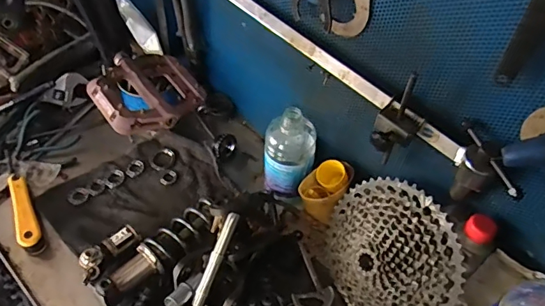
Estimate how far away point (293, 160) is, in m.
0.654
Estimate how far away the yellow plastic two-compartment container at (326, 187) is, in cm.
67.3
